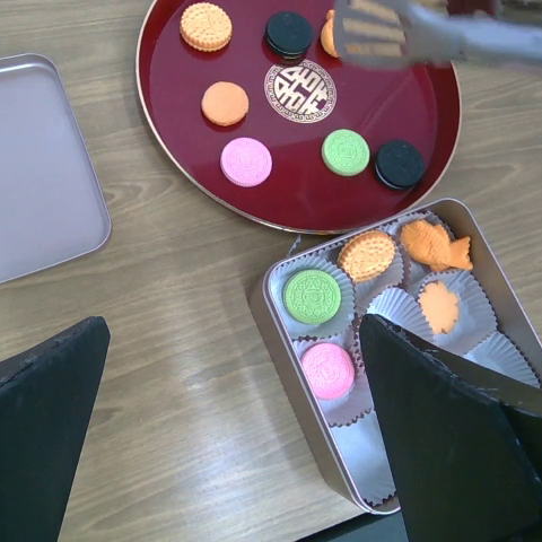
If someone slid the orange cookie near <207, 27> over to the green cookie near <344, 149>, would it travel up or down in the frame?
down

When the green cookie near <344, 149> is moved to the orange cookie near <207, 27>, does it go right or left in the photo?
left

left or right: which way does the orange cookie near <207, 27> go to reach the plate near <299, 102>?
right

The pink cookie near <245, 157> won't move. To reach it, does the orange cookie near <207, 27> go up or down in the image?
down

